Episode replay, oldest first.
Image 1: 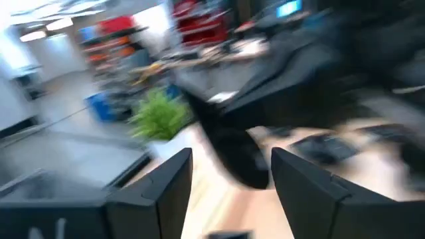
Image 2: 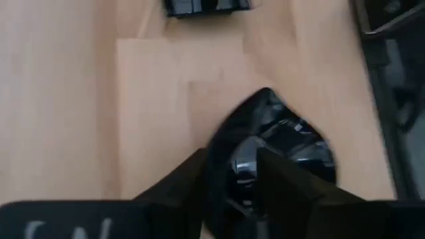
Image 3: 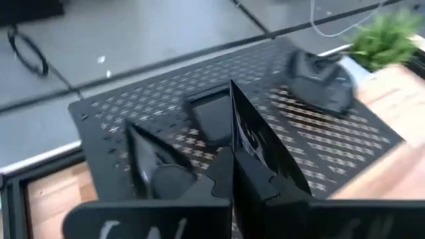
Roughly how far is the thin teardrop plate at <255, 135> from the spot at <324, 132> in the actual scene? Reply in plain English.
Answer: Close to 15 cm.
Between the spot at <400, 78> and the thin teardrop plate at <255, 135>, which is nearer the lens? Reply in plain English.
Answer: Looks like the thin teardrop plate at <255, 135>.
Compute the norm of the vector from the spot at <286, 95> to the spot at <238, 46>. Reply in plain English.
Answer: I get 168 cm.
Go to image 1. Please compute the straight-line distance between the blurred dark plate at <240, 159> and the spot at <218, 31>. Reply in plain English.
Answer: That's roughly 469 cm.
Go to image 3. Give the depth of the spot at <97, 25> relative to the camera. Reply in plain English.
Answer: Depth: 176 cm.
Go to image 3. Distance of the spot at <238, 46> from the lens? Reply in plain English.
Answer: Looks like 184 cm.
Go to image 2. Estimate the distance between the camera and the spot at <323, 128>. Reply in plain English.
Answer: It's 16 cm away.
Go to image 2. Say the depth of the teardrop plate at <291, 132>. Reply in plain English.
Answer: Roughly 13 cm.
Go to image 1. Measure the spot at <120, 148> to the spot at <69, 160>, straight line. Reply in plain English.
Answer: Straight line: 64 cm.
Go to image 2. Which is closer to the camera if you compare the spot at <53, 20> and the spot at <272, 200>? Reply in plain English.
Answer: Pretty sure it's the spot at <272, 200>.
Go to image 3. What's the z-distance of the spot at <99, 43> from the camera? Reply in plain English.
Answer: The depth is 165 cm.
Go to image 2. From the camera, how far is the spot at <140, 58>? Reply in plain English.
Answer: Roughly 15 cm from the viewpoint.
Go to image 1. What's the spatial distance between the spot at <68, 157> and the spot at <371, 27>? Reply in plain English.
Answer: My estimate is 320 cm.
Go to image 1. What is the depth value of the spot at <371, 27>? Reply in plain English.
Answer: Depth: 12 cm.
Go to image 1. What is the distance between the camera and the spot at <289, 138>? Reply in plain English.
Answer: 46 cm.
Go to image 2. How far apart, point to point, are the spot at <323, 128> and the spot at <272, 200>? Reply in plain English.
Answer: Roughly 10 cm.
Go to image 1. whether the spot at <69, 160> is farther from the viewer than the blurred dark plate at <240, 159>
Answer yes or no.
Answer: yes
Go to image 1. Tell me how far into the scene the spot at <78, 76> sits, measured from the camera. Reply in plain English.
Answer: It's roughly 445 cm from the lens.
